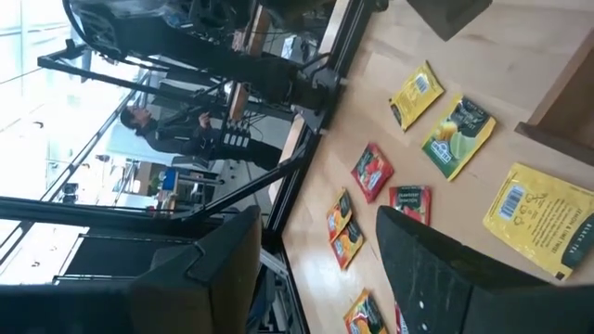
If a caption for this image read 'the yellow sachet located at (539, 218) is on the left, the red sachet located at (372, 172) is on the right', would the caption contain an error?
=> yes
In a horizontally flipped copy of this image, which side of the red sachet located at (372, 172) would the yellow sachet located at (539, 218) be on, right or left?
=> left
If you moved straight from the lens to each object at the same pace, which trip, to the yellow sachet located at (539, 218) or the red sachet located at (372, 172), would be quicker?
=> the yellow sachet
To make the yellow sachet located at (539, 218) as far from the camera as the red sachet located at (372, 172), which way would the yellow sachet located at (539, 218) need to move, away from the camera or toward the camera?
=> away from the camera
